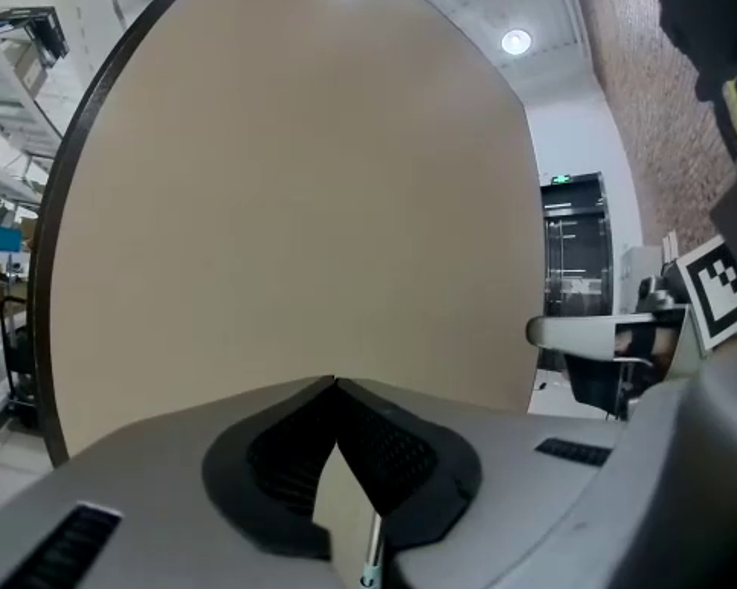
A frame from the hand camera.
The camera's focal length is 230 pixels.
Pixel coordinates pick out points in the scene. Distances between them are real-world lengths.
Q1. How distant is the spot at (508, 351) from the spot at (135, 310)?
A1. 57.0 centimeters

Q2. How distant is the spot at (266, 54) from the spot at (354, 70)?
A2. 10.7 centimeters

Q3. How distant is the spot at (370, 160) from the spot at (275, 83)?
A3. 12.3 centimeters

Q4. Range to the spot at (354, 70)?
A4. 19.3 centimeters

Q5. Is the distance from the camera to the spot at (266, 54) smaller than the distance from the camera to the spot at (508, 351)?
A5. yes

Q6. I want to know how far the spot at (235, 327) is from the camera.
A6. 15.8 centimeters

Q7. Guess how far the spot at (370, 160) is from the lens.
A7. 21.7 centimeters

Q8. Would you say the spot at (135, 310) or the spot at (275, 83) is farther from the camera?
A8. the spot at (275, 83)

